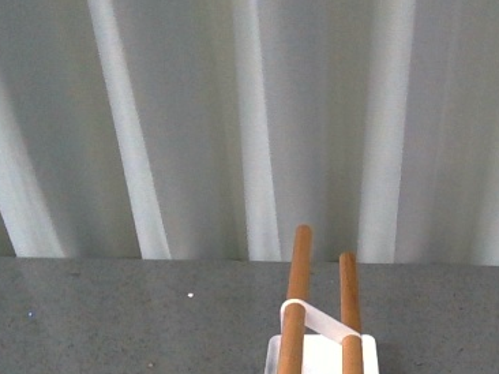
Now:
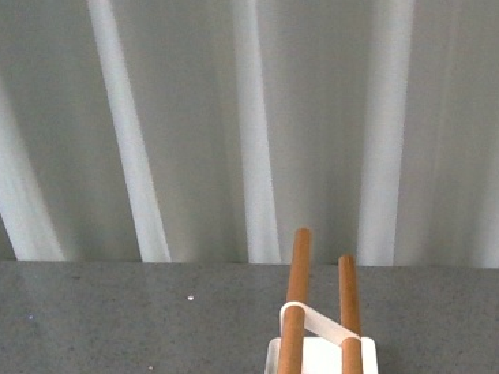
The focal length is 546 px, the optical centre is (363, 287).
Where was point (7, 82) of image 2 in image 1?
[6, 78]
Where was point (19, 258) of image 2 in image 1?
[19, 255]
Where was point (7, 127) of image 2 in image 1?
[6, 123]
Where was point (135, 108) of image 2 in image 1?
[135, 104]
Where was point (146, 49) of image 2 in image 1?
[146, 45]
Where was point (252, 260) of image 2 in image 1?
[253, 257]
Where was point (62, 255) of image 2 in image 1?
[61, 252]
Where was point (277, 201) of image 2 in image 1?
[277, 198]
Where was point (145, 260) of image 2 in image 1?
[144, 256]
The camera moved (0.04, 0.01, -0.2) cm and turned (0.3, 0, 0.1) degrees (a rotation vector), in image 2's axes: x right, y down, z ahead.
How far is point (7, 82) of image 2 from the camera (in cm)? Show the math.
Same point in image 1: (6, 78)
Lens distortion: too large to triangulate
Estimated depth ≈ 57.5 cm
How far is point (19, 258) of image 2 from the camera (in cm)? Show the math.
Same point in image 1: (19, 255)
Lens distortion: small
Without the rotation = (19, 255) rotated by (-0.3, 0, -0.1) degrees = (19, 258)
Parallax in x = 19 - 19 = 0 px, too small to triangulate
Estimated depth ≈ 70.1 cm
